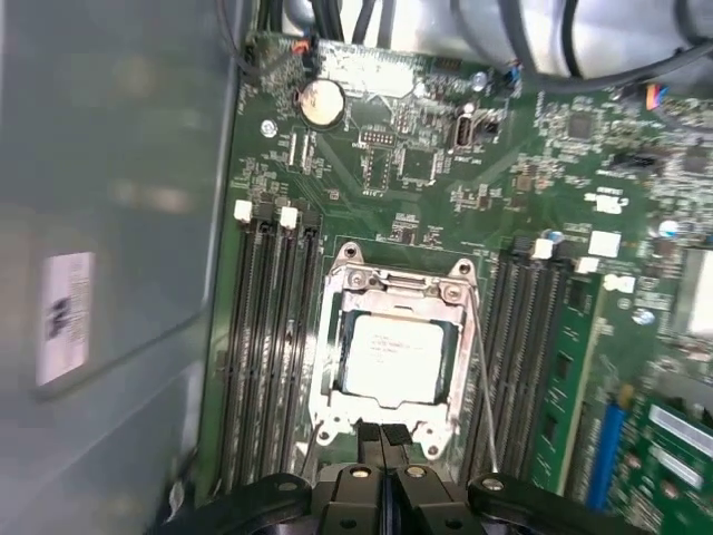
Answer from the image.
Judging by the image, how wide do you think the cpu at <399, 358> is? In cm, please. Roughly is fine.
Looks like 5 cm.
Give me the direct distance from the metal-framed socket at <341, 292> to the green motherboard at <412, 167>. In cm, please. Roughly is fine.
7 cm
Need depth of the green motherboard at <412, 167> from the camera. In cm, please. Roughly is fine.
Depth: 21 cm.
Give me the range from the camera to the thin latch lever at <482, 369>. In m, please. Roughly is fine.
That's 0.22 m.
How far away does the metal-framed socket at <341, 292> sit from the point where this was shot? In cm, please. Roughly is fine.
I'd estimate 22 cm.
